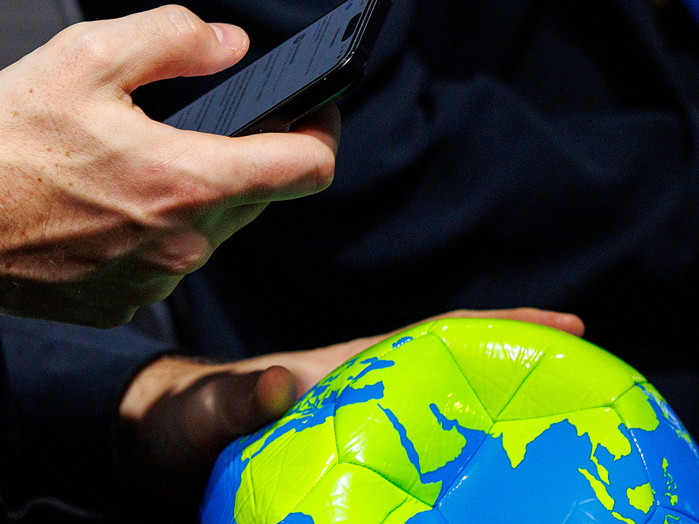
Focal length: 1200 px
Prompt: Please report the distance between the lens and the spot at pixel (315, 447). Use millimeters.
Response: around 484 millimeters

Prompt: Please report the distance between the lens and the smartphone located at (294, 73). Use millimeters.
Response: around 457 millimeters

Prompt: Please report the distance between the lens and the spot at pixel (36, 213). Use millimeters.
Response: around 469 millimeters

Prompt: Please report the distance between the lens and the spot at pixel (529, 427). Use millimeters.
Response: around 495 millimeters

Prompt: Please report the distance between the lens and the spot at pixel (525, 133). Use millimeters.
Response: around 655 millimeters

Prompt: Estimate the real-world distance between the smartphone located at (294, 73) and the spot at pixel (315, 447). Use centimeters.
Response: around 14.5 centimeters

